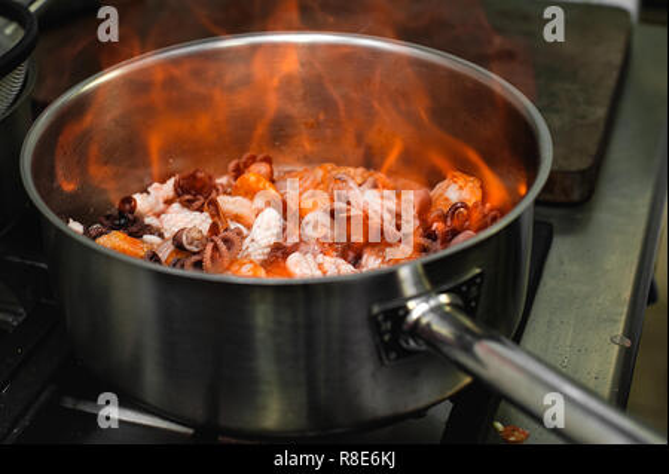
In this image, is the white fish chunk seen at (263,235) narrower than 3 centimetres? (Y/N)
Y.

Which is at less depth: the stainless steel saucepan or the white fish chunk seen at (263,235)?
Pretty sure it's the stainless steel saucepan.

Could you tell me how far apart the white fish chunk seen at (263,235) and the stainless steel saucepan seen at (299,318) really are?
16.3 centimetres

